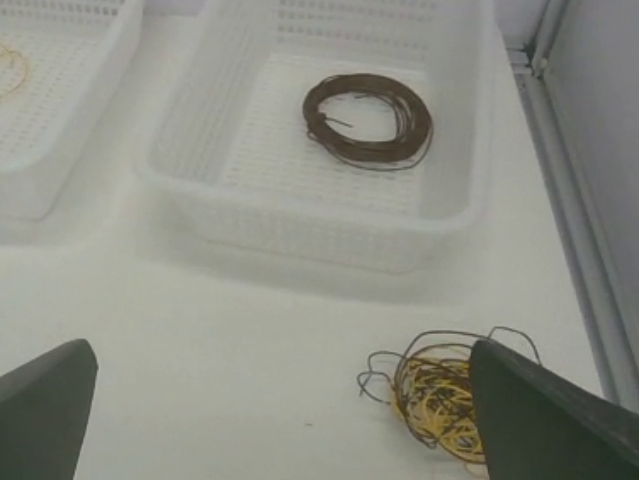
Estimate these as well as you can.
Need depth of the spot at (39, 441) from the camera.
0.115 m

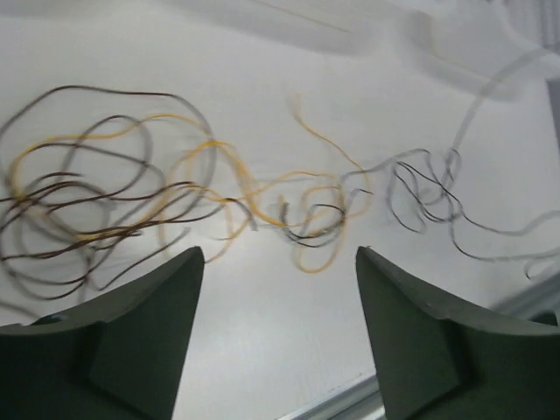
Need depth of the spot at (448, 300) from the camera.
0.087 m

